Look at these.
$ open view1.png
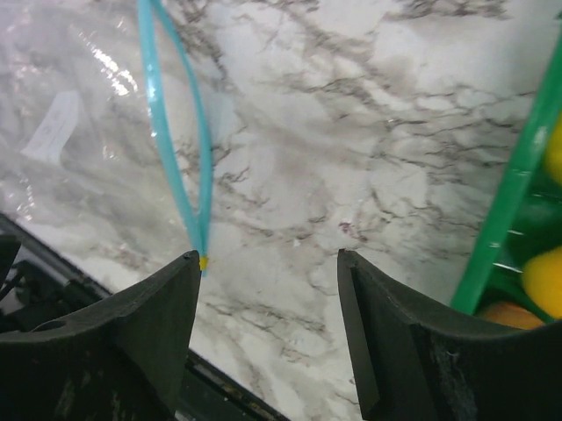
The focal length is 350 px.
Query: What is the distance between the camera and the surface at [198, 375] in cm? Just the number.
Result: 38.7
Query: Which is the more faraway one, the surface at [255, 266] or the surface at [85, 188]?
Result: surface at [85, 188]
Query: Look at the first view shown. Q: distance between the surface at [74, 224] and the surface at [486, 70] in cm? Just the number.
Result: 44.4
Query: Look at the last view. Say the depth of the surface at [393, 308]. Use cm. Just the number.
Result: 8.1
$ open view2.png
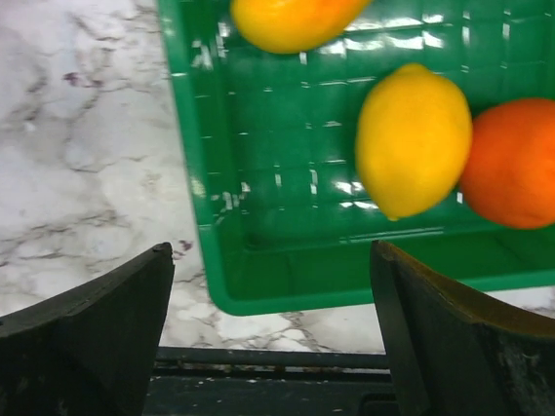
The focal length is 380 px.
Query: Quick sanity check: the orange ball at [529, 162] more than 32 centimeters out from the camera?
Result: Nope.
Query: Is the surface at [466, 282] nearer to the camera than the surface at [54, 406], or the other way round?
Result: surface at [54, 406]
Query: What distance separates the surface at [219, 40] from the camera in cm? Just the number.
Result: 23.9
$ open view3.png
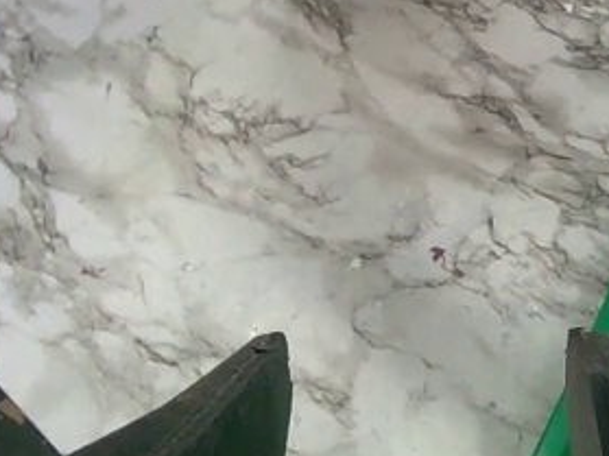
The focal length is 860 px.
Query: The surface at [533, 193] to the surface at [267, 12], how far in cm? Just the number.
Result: 23.2
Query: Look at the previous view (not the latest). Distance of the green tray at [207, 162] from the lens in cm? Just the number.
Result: 20.9
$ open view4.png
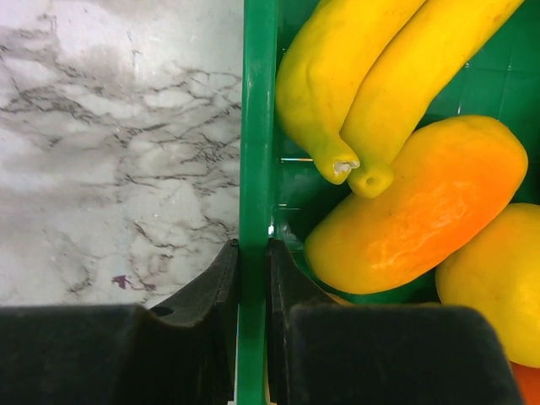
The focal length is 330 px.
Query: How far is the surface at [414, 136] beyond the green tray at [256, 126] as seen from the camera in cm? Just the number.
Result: 3.5
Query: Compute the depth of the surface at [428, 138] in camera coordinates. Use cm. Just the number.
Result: 14.9
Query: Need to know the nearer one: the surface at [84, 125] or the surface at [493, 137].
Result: surface at [493, 137]
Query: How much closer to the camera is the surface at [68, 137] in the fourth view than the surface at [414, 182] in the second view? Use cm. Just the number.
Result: 3.3
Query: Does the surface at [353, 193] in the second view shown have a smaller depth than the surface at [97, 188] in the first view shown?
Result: Yep.
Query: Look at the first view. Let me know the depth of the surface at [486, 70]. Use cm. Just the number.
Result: 21.6
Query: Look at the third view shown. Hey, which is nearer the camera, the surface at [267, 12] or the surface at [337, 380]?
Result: surface at [337, 380]
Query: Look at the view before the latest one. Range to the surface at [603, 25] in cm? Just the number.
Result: 52.4
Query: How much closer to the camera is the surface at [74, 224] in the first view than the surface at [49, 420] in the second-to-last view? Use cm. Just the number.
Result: 6.2
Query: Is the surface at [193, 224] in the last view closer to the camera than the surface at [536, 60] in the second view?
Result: Yep.
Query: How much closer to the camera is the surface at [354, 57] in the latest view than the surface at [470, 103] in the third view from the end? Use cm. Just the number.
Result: 11.6
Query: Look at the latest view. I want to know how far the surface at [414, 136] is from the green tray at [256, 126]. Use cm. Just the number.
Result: 8.0
